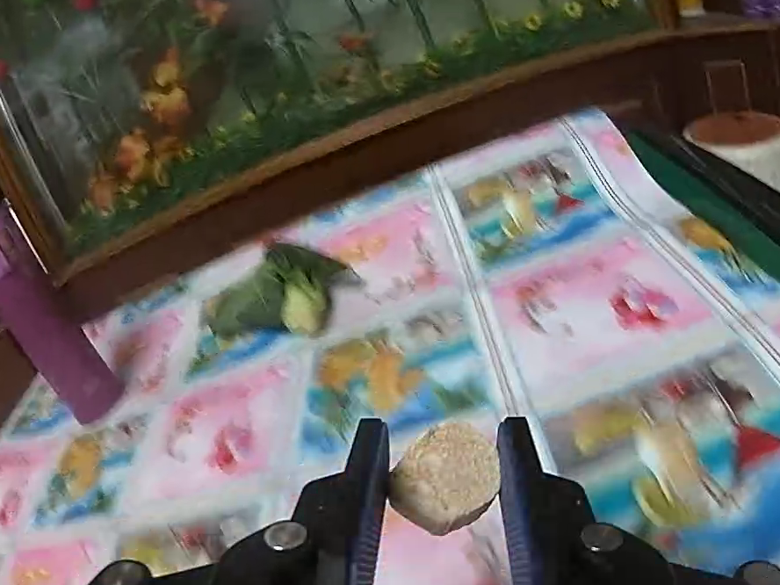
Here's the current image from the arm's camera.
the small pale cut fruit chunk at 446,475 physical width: 2.2 cm.
